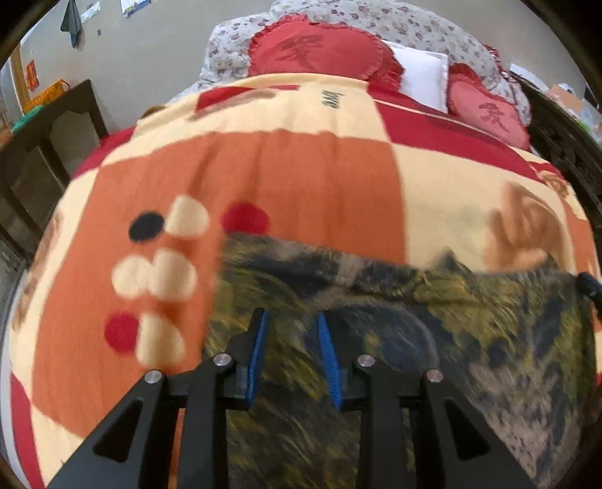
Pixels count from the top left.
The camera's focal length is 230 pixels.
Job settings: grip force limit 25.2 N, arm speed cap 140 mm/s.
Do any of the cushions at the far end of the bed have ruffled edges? Yes, the red ones do.
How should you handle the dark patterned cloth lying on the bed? Pinch it gently near an edge and lift slowly so it doesn't drag the bedding along.
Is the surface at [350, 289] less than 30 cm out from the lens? Yes.
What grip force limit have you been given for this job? 25.2 N
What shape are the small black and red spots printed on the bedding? Round, like dots
